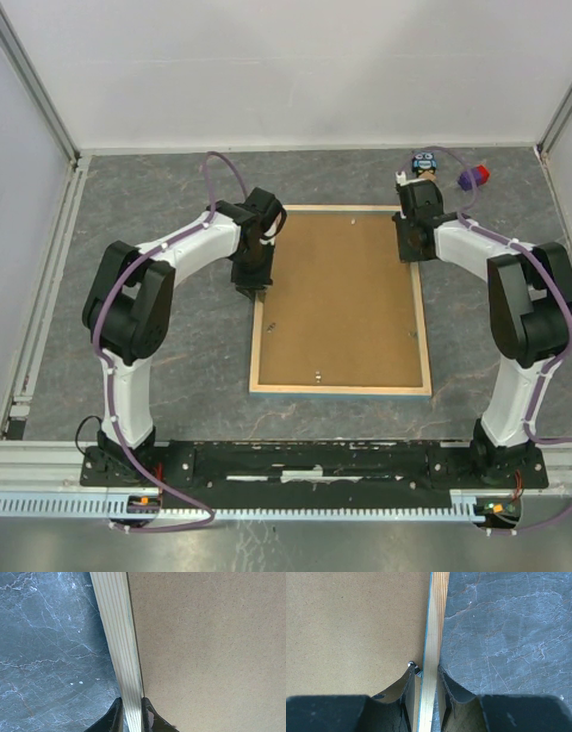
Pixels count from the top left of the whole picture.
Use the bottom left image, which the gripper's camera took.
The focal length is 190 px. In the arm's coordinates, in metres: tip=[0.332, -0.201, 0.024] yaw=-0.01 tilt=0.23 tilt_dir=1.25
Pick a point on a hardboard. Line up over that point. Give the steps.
Hardboard: at (228, 650)
Where the gripper would land: (131, 698)
Error right in the image ≈ 0.073 m
Error up in the image ≈ 0.035 m
Image right, in the arm's axes = (cos(yaw), sin(yaw)) = (cos(-0.01), sin(-0.01)) = (1.000, -0.010)
Image up, in the arm's axes = (-sin(yaw), cos(yaw)) = (0.010, 1.000)
Move = error right × image right + error up × image up = 0.073 × (1.000, -0.010) + 0.035 × (0.010, 1.000) = (0.073, 0.034) m
Target = tip + move = (0.332, -0.201) + (0.073, 0.034) = (0.405, -0.167) m
Distance to move = √(0.073² + 0.034²) = 0.081 m
Lined up before moving (within 0.02 m)? 0.081 ≥ 0.02, so no
